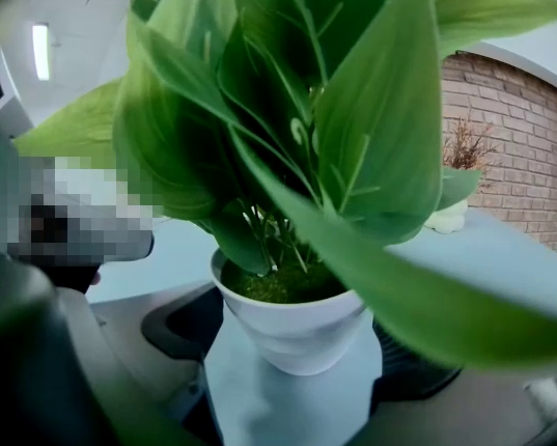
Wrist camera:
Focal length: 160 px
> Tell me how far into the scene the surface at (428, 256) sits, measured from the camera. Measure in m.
Maybe 0.185 m.
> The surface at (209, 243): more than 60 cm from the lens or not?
no
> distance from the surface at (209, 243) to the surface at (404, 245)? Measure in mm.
My estimate is 399 mm.
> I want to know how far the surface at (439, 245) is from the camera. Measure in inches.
Estimated at 8.0 in.
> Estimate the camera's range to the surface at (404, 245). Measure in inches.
Roughly 9.1 in from the viewpoint.
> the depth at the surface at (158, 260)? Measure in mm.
The depth is 277 mm.
